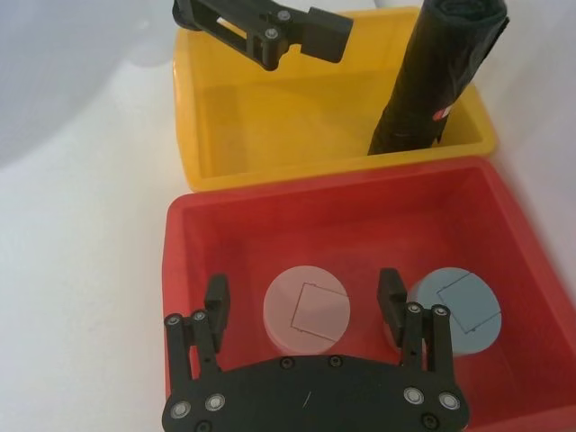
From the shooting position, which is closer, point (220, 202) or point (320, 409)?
point (320, 409)

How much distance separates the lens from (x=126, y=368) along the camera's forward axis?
0.260 meters

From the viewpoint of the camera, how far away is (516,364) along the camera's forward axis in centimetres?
24.5

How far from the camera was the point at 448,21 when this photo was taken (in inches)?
7.59

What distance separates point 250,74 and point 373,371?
0.331 meters

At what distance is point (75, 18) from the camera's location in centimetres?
42.7

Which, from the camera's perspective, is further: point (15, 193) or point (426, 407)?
point (15, 193)

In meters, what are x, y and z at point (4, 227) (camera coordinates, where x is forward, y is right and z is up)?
(0.311, -0.254, -0.010)

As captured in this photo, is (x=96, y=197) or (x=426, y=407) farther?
(x=96, y=197)

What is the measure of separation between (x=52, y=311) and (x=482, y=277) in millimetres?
340

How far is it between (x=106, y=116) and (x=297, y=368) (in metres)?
0.348

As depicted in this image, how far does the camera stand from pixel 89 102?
370 millimetres

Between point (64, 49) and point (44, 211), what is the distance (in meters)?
0.212

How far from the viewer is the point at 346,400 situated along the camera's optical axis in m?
0.101

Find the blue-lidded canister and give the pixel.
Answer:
(454, 310)

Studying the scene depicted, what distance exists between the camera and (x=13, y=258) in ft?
0.980

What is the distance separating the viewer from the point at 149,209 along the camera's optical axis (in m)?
0.315

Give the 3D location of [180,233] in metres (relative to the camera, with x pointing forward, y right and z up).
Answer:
(0.229, -0.071, -0.012)
